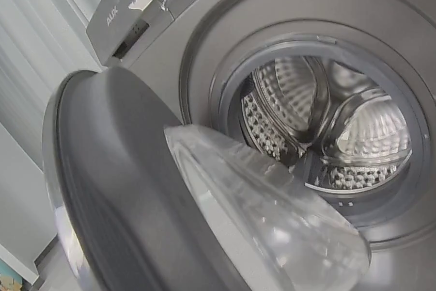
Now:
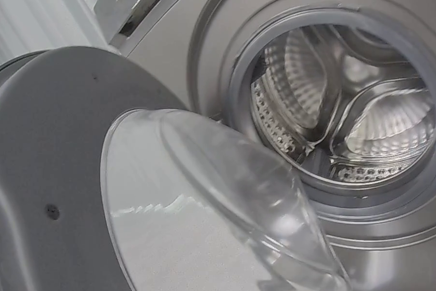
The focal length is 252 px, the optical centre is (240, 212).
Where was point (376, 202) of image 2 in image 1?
[359, 211]
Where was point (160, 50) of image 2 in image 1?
[153, 73]
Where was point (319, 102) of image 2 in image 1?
[310, 104]
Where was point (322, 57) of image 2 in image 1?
[311, 65]
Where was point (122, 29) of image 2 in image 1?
[115, 53]
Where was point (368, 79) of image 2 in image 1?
[356, 85]
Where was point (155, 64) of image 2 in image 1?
[149, 84]
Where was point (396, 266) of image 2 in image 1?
[382, 268]
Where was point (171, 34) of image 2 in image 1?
[162, 59]
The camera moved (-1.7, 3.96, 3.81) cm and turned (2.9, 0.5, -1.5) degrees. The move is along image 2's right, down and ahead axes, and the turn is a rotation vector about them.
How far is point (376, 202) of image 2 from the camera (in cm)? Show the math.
In image 1: (359, 211)
Lens distortion: too large to triangulate
Depth: about 37.6 cm
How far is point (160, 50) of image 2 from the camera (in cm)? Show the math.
In image 1: (153, 73)
Lens distortion: too large to triangulate
Depth: about 35.4 cm
